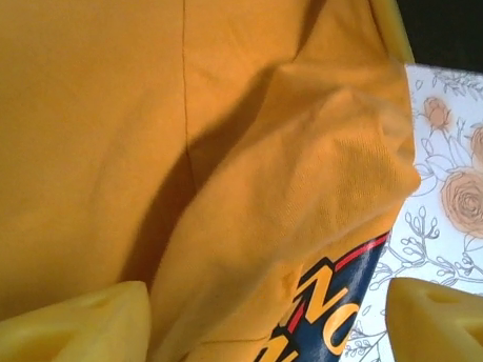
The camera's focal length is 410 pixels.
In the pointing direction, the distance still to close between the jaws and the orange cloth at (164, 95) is 7.2 cm.
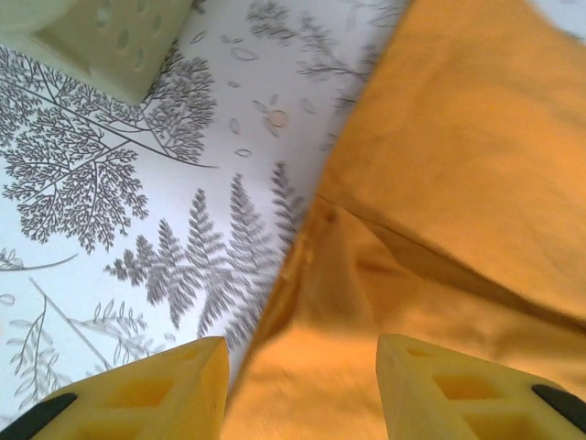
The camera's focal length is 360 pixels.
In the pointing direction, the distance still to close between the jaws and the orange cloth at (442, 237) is 7.3 cm.
